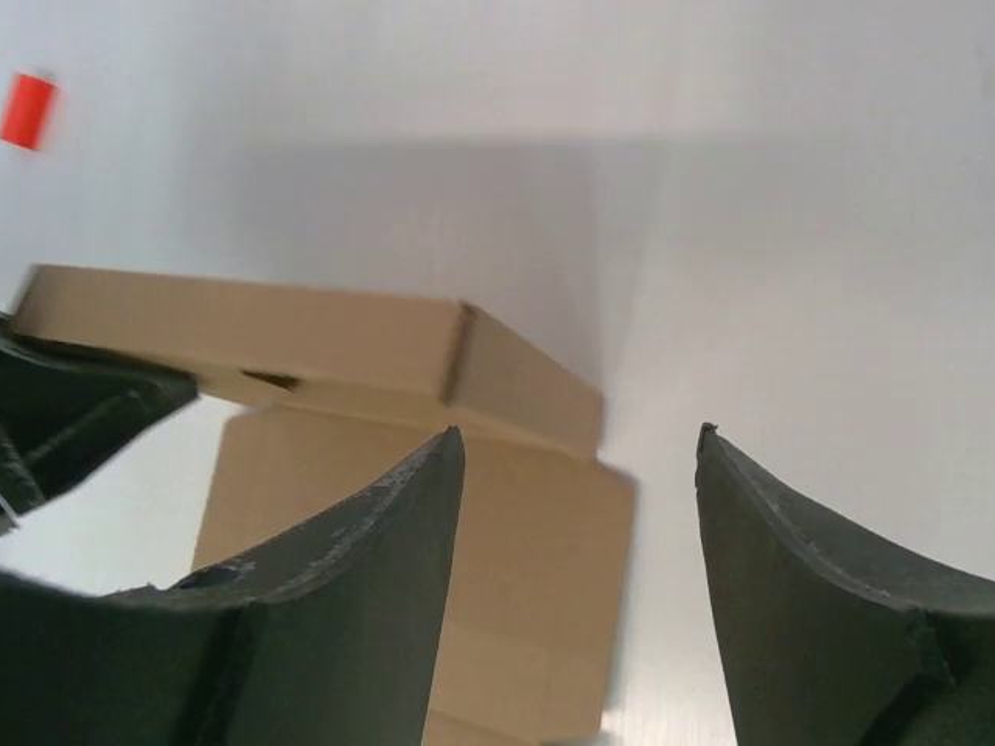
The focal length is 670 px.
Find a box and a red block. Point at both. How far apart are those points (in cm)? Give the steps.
Box: at (363, 369), depth: about 19.5 cm
Red block: at (33, 89), depth: about 47.9 cm
Difference in the image plane: about 39.1 cm
Depth difference = 47.9 - 19.5 = 28.4 cm
Straight-line distance = sqrt(difference in the image plane^2 + depth difference^2) = sqrt(39.1^2 + 28.4^2) = 48.3 cm
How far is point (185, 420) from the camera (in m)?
0.403
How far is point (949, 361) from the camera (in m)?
0.261
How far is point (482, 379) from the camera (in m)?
0.205
